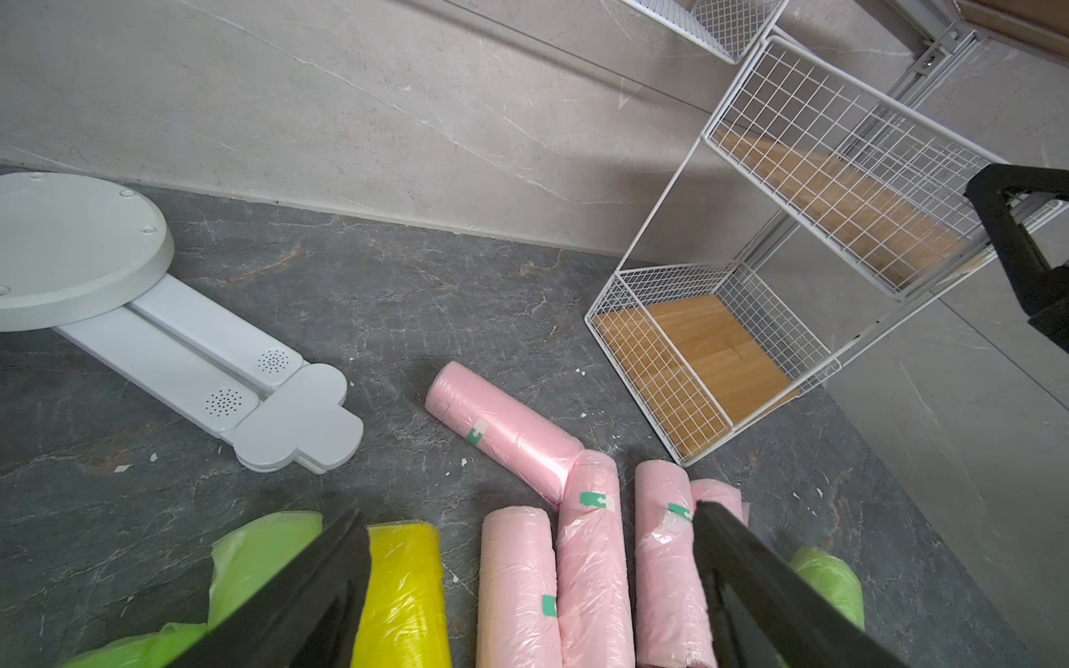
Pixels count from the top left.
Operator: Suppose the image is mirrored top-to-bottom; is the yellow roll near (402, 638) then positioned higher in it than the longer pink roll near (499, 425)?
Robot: Yes
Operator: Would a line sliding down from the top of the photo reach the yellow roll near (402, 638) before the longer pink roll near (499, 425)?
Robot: No
